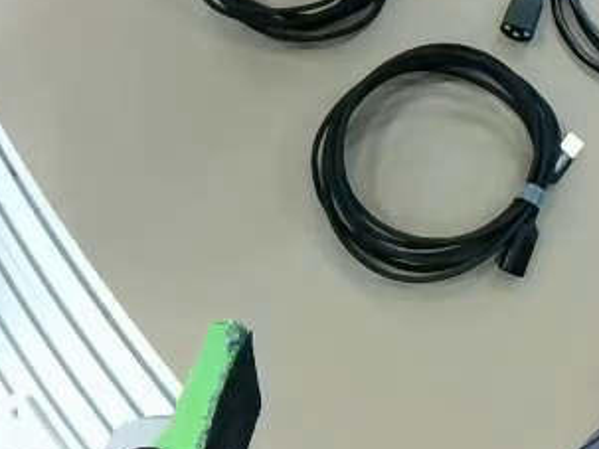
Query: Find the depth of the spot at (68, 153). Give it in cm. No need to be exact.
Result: 48 cm.
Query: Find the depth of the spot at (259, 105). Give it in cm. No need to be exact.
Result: 47 cm.
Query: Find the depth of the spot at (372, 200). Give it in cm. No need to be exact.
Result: 45 cm.
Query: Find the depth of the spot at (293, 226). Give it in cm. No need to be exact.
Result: 45 cm.
